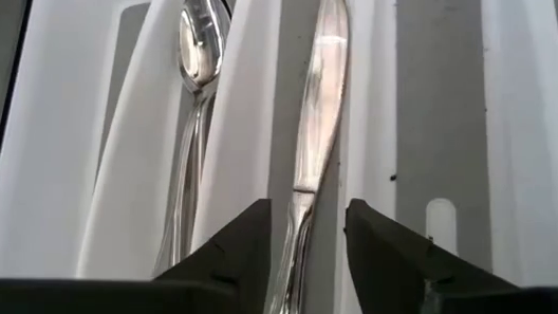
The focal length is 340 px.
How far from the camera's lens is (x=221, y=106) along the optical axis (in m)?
0.152

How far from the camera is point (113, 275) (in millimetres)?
165

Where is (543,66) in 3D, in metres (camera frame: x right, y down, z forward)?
(0.104, -0.036, 0.137)

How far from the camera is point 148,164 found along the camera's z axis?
0.185 metres

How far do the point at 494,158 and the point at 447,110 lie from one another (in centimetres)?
2.6

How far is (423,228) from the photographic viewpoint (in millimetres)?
140

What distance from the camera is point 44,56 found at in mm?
193

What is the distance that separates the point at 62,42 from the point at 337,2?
164mm

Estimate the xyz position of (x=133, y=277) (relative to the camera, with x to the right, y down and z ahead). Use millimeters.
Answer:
(-76, 63, 175)

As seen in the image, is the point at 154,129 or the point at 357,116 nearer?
the point at 357,116

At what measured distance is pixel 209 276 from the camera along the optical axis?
0.196ft

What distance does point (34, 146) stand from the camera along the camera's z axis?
0.186m

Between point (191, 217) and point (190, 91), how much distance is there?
0.227 ft

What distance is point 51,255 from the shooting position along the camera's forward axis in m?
0.192

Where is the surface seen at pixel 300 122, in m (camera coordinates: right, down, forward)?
(0.010, -0.017, 0.166)

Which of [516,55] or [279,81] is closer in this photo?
[516,55]

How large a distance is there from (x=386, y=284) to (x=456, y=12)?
13.4cm

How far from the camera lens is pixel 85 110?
213mm

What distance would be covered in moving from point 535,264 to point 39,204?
0.776 ft

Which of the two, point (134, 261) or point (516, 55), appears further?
point (134, 261)

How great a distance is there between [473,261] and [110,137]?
0.170 m
